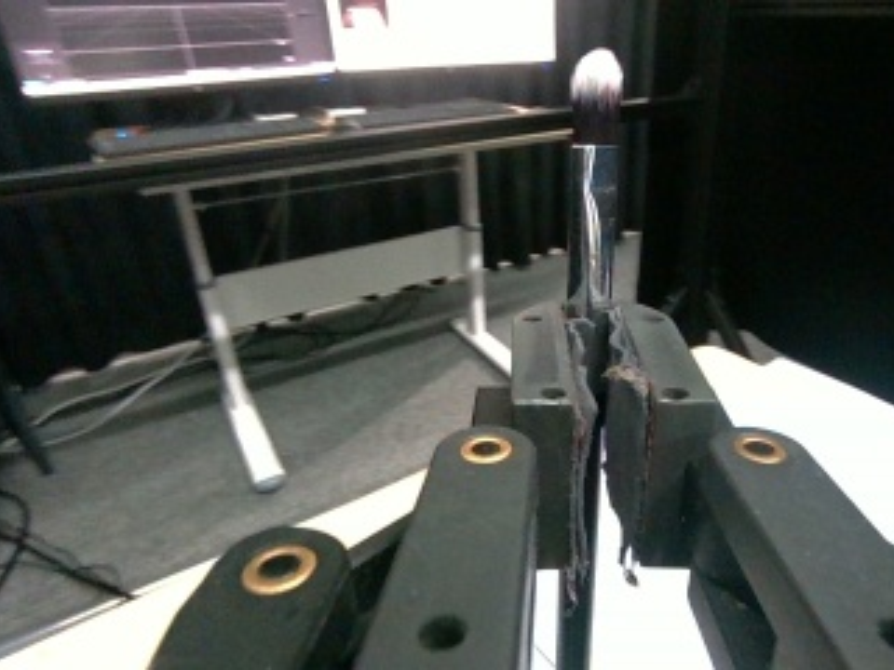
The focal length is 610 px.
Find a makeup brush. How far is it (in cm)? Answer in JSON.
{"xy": [599, 71], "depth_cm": 9.7}
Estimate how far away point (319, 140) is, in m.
1.00
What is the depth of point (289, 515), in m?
1.33
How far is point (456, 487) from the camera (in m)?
0.07
